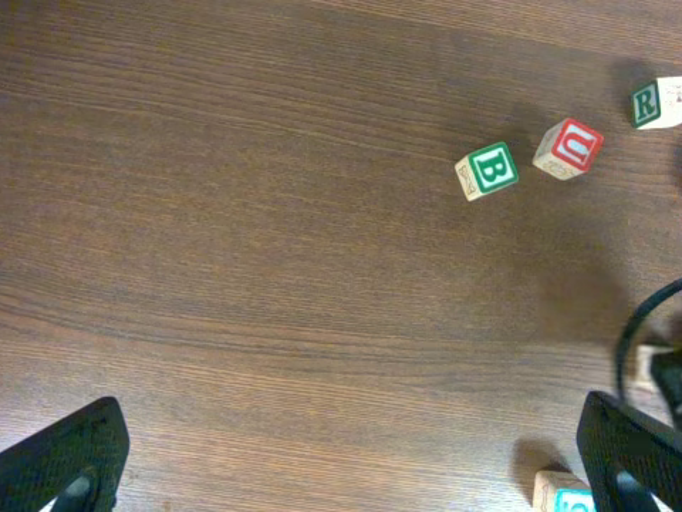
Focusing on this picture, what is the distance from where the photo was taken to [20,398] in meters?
0.33

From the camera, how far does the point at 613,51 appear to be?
354 mm

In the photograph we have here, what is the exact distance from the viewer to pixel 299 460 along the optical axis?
13.11 inches

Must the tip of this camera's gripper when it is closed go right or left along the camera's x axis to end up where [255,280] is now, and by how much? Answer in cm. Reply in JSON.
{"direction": "left", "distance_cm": 6.4}

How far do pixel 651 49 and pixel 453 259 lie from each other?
23.3 cm

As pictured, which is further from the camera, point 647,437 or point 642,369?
point 642,369

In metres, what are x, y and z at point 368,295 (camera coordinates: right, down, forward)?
(0.021, 0.029, 0.340)

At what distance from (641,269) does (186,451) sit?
0.37m

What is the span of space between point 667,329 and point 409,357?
7.95 inches

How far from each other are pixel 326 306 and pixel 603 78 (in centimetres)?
27.9

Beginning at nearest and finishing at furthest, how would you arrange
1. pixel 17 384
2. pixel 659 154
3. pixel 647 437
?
pixel 647 437 → pixel 17 384 → pixel 659 154

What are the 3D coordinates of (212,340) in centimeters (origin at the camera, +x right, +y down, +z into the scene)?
(-9.2, 6.1, 33.5)

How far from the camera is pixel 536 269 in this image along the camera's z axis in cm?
34.4

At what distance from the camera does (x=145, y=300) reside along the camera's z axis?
33.5cm

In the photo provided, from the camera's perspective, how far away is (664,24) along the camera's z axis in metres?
0.36

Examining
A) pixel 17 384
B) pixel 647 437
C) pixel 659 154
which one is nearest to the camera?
pixel 647 437

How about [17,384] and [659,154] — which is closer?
[17,384]

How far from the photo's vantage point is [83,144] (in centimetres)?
34.0

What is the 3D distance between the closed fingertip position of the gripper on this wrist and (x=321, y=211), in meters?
0.26

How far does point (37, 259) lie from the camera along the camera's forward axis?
33.5 centimetres

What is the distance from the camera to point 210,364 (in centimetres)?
33.4

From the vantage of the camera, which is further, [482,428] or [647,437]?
[482,428]

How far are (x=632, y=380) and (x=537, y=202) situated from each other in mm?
154

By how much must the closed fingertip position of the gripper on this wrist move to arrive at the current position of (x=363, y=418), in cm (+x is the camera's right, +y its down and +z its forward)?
(1.4, 8.5, 24.0)

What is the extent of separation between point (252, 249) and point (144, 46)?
0.17 metres

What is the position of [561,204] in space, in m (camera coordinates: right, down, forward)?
(0.170, -0.040, 0.347)

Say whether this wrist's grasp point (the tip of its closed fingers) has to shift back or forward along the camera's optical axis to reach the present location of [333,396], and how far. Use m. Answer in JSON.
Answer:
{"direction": "forward", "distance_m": 0.241}
